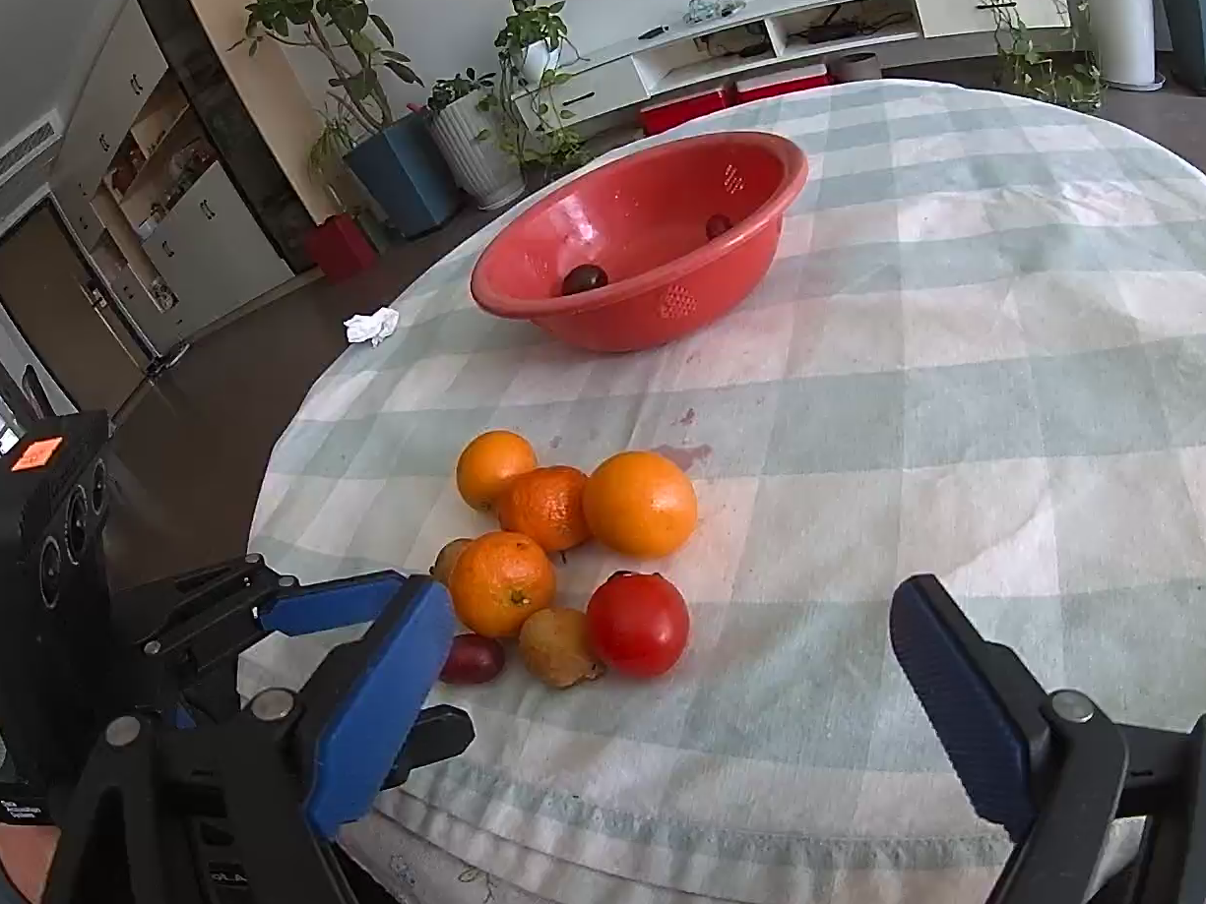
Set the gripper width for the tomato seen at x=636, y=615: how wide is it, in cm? 3.0 centimetres.
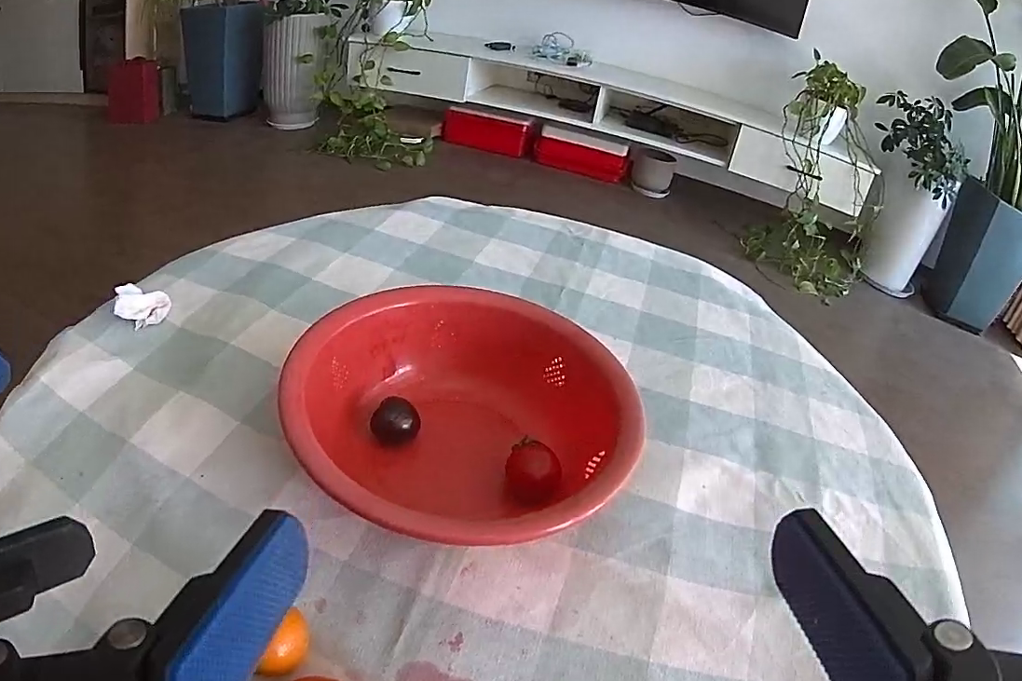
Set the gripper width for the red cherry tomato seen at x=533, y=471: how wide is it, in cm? 3.2 centimetres.
